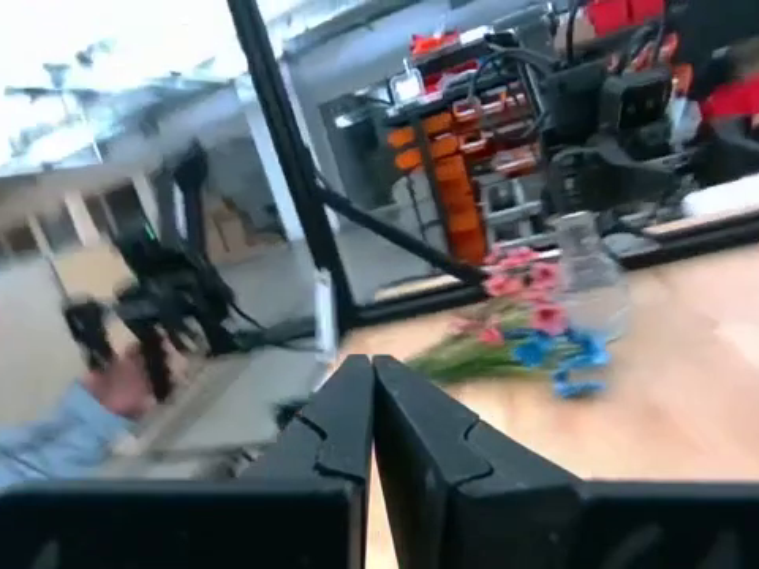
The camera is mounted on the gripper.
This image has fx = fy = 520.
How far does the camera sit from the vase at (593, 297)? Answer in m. About 0.511 metres from the camera.
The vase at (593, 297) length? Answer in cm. 13.4 centimetres.
